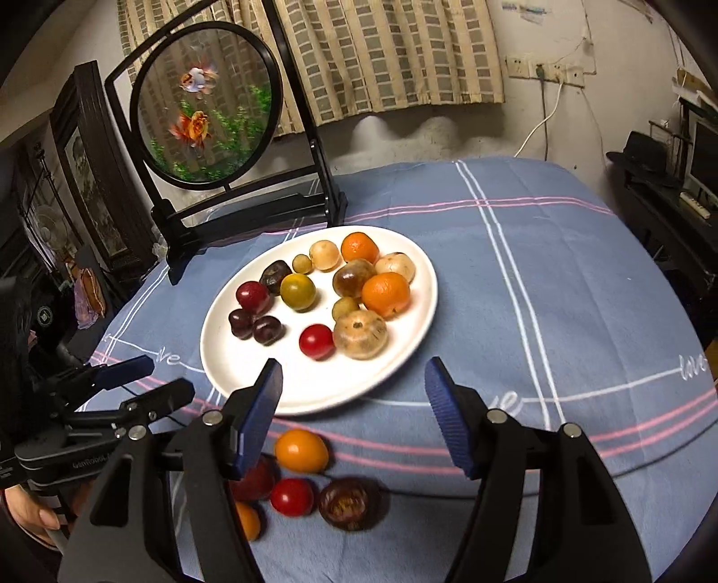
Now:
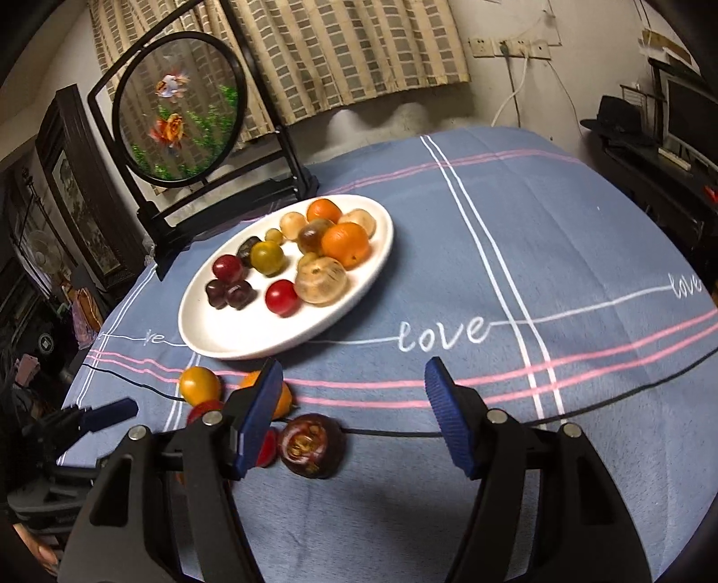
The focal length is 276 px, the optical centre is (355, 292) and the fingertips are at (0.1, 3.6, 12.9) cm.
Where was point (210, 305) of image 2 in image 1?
[232, 335]
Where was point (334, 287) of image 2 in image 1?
[375, 345]
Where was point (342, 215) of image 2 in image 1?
[380, 256]
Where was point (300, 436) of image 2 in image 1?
[343, 498]
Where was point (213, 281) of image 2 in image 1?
[237, 311]
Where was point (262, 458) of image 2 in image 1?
[301, 508]
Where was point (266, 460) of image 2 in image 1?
[305, 510]
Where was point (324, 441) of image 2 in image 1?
[364, 503]
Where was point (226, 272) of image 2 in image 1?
[251, 301]
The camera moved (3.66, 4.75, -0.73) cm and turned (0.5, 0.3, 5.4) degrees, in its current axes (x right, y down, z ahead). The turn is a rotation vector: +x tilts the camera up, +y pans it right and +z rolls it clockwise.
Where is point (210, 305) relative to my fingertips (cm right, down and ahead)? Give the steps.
Match in image 1: (232, 335)
Lens distortion: large, but it mostly cancels out here
Corrected for the turn = (232, 335) rotated by (-0.5, -0.3, -5.4) degrees = (235, 349)
Shift in y = 349 - 305 = 44 px
Pixels from centre = 349 - 292 = 57 px
Depth = (focal length * move down - pixels from centre * move ahead) / shift = (276 * 4.75 - 57 * (-0.73)) / 44 = (1311 - (-41.61)) / 44 = 1352.61 / 44 = 30.7 cm
Right of the camera: about -17.9 cm
Down from the camera: about 1.6 cm
From the fingertips = (right, down, depth) - fingertips = (-17.9, 1.6, 30.7) - (0.1, 3.6, 12.9) = (-18.0, -2.0, 17.8) cm
Would closing now pinch that exact spot? no
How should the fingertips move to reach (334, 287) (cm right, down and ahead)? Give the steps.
Match in image 1: (375, 345)
Lens distortion: small
Corrected for the turn = (375, 345) rotated by (-0.5, -0.3, -5.4) degrees = (379, 345)
Shift in y = 345 - 287 = 58 px
Pixels from centre = 345 - 292 = 53 px
Depth = (focal length * move down - pixels from centre * move ahead) / shift = (276 * 4.75 - 53 * (-0.73)) / 58 = (1311 - (-38.69)) / 58 = 1349.69 / 58 = 23.3 cm
Right of the camera = (x - centre x) * depth / focal length = (334 - 355) * 23.3 / 276 = -1.8 cm
Down from the camera = (y - centre y) * depth / focal length = (287 - 292) * 23.3 / 276 = -0.4 cm
From the fingertips = (right, down, depth) - fingertips = (-1.8, -0.4, 23.3) - (0.1, 3.6, 12.9) = (-1.9, -4.0, 10.4) cm
Would closing now pinch that exact spot? no
